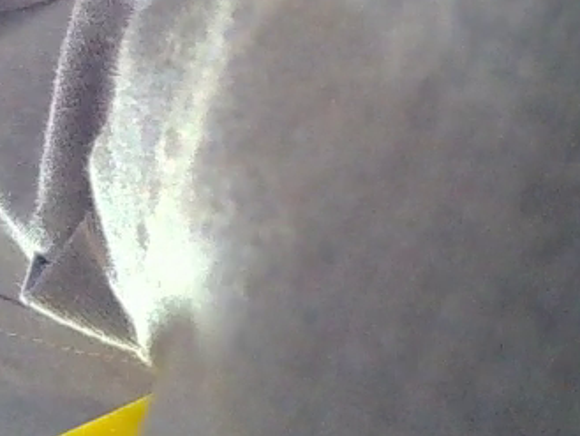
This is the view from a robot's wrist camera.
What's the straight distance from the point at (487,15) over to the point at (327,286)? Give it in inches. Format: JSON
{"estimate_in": 1.2}

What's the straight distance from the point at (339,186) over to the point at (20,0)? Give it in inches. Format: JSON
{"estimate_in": 3.8}

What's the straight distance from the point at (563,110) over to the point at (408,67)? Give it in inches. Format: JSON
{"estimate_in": 0.6}

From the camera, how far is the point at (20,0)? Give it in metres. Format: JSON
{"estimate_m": 0.133}

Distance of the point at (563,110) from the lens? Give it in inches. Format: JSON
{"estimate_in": 2.3}

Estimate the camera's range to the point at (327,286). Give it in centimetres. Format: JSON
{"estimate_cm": 6.5}

